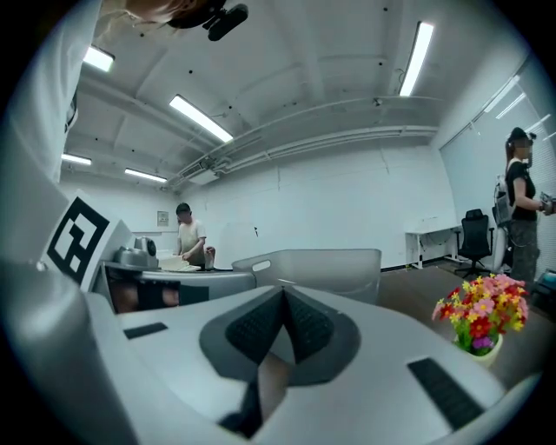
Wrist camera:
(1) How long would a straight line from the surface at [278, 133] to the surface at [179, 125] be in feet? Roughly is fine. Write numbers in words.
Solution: Seven feet.
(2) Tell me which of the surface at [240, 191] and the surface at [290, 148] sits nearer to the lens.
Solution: The surface at [290, 148].
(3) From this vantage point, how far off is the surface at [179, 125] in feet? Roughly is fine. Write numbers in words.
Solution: Six feet.
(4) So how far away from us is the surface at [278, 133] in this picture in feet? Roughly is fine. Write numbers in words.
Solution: Nine feet.
